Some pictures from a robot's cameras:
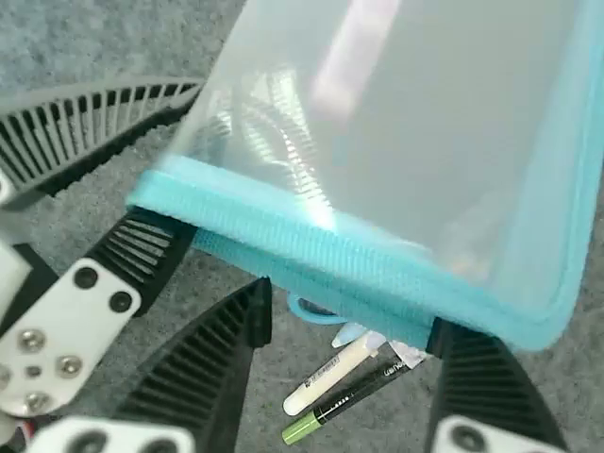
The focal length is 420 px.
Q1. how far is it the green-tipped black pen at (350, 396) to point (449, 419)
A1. ~18.8 cm

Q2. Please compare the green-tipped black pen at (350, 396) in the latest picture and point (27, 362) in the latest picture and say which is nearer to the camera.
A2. point (27, 362) in the latest picture

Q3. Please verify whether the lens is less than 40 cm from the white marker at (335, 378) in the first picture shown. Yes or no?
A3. yes

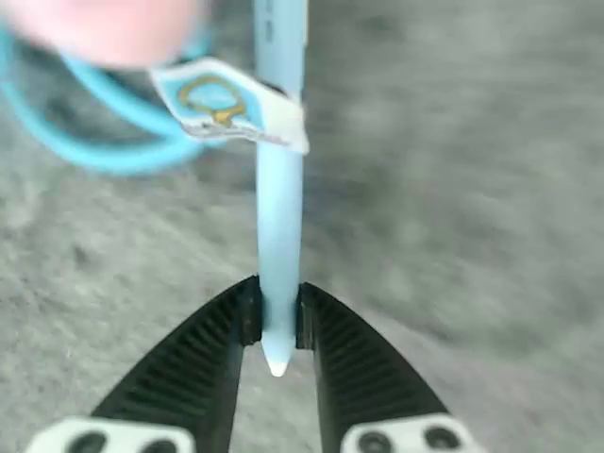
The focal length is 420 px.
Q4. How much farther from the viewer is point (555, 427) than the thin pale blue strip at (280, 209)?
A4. ~6.0 cm

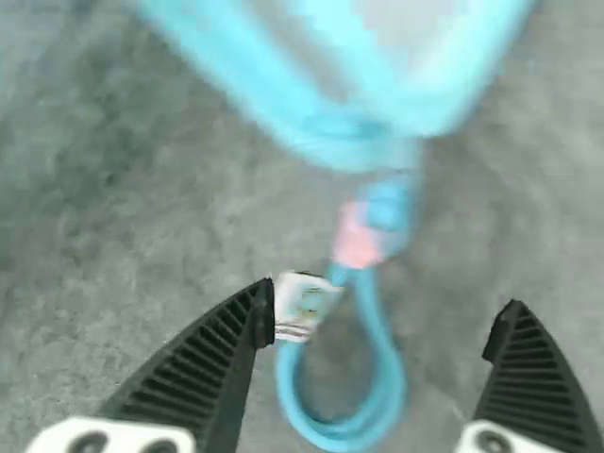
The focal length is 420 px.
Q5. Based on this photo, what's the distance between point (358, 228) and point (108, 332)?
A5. ~10.6 cm

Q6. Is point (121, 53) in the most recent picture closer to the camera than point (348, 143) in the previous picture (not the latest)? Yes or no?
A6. no

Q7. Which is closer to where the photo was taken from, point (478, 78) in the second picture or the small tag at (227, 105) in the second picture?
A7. the small tag at (227, 105) in the second picture

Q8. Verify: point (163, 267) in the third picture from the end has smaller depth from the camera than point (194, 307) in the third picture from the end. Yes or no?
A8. yes

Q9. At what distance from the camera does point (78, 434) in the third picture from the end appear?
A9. ~6.7 cm

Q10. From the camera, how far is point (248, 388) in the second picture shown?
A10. ~15.9 cm

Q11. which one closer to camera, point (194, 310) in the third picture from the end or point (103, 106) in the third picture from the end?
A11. point (103, 106) in the third picture from the end

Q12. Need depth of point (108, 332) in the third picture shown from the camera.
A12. ~16.5 cm

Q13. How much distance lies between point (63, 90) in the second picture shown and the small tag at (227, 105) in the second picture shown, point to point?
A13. ~5.4 cm

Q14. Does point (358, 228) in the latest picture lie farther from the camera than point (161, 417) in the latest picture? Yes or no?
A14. yes

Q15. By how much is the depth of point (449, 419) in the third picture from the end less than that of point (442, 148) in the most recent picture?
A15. 10.2 cm

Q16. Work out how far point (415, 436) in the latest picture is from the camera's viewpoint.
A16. ~17.8 cm

